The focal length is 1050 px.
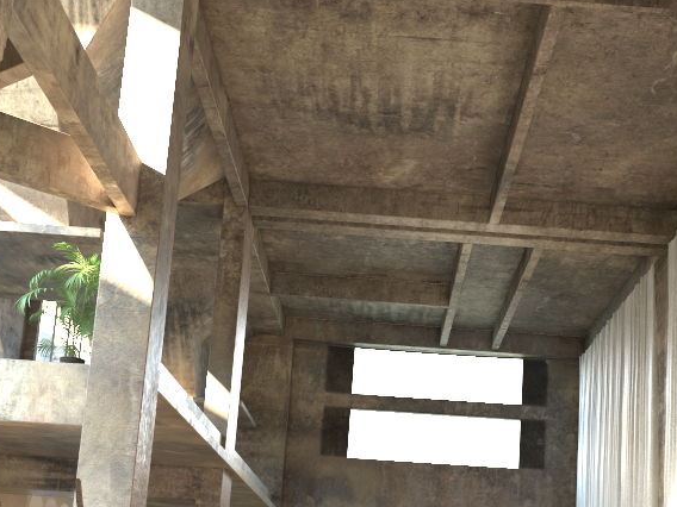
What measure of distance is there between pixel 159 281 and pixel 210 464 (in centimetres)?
683

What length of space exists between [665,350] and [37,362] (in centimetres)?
1236

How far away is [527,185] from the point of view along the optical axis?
769 inches

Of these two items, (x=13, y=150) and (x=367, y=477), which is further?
(x=367, y=477)

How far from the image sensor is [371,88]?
55.0 feet

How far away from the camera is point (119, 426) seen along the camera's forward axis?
11517mm

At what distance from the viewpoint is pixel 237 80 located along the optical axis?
1692 cm

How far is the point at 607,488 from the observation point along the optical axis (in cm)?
2304

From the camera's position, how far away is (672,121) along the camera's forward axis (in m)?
16.8

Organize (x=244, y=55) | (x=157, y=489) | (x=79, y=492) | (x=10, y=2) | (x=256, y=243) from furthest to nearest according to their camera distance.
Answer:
(x=256, y=243) > (x=157, y=489) > (x=244, y=55) > (x=79, y=492) > (x=10, y=2)

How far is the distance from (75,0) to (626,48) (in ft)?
24.0

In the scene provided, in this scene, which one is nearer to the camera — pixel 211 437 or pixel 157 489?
pixel 211 437

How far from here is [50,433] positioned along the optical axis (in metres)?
16.1

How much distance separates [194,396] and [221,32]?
489 inches

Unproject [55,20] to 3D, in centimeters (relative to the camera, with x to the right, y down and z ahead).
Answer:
(-234, -189, 945)

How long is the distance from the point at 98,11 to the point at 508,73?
5.77 meters

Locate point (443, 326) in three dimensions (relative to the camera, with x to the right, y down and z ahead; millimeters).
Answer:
(2691, 1852, 26802)

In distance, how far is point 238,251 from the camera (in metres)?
19.9

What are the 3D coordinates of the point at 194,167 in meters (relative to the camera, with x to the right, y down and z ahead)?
(-2.48, -1.45, 19.05)

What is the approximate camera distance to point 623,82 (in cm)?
1584

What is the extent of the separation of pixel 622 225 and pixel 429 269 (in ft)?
18.5

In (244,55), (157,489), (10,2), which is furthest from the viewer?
(157,489)

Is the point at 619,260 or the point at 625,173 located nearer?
the point at 625,173
